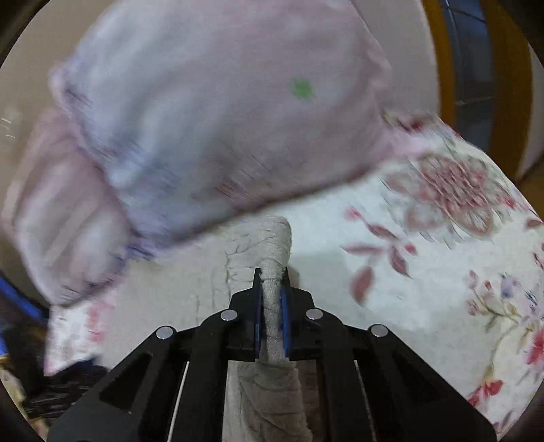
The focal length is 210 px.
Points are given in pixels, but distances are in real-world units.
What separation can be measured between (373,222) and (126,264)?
38.2 centimetres

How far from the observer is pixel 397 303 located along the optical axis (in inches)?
5.79

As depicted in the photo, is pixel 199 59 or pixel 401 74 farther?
pixel 401 74

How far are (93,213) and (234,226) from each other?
0.248 m

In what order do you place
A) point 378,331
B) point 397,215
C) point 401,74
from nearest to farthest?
point 378,331 < point 397,215 < point 401,74

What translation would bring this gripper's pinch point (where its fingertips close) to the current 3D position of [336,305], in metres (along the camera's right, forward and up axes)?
(0.057, 0.040, -0.038)

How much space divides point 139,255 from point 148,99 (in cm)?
25.0

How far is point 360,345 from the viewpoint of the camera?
0.211ft

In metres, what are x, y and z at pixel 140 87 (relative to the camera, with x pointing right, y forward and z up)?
(-0.146, 0.164, 0.150)

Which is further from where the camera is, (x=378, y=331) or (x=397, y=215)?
(x=397, y=215)

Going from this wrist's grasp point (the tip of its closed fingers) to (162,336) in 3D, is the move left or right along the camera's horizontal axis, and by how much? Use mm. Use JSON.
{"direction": "left", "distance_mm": 43}

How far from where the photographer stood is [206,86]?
170 mm

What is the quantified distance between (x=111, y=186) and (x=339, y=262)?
0.355 metres

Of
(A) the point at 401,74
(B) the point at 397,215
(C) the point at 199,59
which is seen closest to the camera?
(C) the point at 199,59

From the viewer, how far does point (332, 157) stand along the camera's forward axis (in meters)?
0.230

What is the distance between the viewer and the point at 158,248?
30.9 centimetres

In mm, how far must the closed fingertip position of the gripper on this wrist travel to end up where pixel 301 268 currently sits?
87

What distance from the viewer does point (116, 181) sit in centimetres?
24.0

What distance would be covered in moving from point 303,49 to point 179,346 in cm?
24.7

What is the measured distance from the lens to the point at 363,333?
0.070 m

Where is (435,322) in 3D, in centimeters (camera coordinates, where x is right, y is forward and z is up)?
(13.7, 11.9, -8.5)

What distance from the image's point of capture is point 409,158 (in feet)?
0.808

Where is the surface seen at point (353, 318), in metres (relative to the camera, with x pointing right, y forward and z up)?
(0.070, 0.155, -0.083)

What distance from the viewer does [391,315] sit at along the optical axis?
14.3 cm

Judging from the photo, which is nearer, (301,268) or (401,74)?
(301,268)

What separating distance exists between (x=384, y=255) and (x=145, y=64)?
0.325 meters

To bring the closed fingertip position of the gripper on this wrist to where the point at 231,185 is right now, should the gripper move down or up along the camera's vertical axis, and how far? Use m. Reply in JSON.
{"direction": "up", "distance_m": 0.080}
